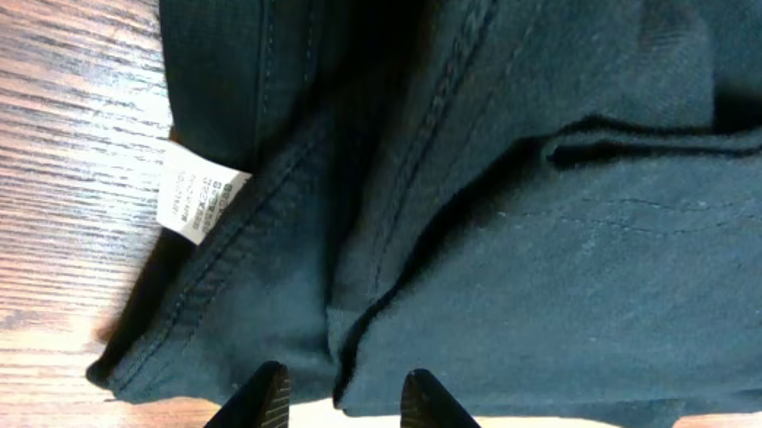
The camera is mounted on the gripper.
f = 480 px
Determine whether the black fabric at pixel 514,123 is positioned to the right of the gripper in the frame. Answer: yes
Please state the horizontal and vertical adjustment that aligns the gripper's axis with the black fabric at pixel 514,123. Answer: The gripper should go 35 millimetres to the right and 47 millimetres up.
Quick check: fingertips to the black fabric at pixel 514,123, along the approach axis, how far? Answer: 26 millimetres from the fingertips.
